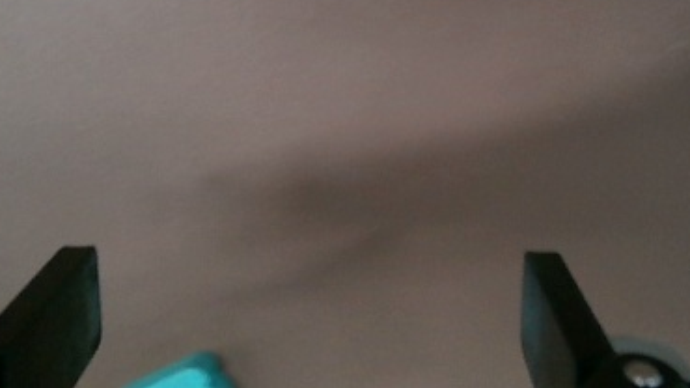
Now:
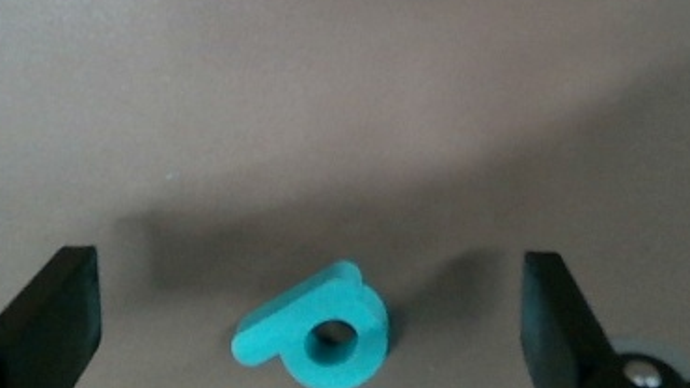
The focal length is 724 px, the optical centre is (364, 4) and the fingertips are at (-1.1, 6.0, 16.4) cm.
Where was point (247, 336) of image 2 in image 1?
out of view
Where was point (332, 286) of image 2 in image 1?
[188, 373]
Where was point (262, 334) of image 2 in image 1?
out of view
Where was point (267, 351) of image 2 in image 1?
out of view
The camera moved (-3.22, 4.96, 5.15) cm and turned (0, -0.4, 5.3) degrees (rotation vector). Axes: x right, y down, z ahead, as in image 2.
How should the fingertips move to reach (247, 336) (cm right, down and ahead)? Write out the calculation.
In image 1: out of view, so can't triangulate
Estimated depth ≈ 15.6 cm
Right of the camera = (x − centre x) × depth ÷ focal length = (247 − 364) × 15.6 ÷ 724 = -2.5 cm
Down from the camera = (y − centre y) × depth ÷ focal length = (336 − 4) × 15.6 ÷ 724 = 7.2 cm
From the fingertips = (right, down, depth) − fingertips = (-2.5, 7.2, 15.6) − (-1.1, 6.0, 16.4) = (-1.4, 1.2, -0.8) cm
Between the fingers? maybe
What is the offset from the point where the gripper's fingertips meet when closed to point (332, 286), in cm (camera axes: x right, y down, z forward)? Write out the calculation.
In image 1: (188, 373)
Lens distortion: small
Without the rotation = (188, 373) rotated by (0, 0.4, -5.3) degrees = (228, 387)
Shift in x = 228 − 332 = -104 px
Pixels from centre = 228 − 364 = -136 px
Depth = (focal length × move right − pixels from centre × move ahead) ÷ shift = (724 × (-3.22) − (-136) × 5.15) ÷ (-104) = (-2331.28 − (-700.4)) ÷ (-104) = -1630.88 ÷ (-104) = 15.7 cm
Right of the camera = (x − centre x) × depth ÷ focal length = (332 − 364) × 15.7 ÷ 724 = -0.7 cm
Down from the camera = (y − centre y) × depth ÷ focal length = (286 − 4) × 15.7 ÷ 724 = 6.1 cm
From the fingertips = (right, down, depth) − fingertips = (-0.7, 6.1, 15.7) − (-1.1, 6.0, 16.4) = (0.4, 0.1, -0.7) cm
Between the fingers? yes
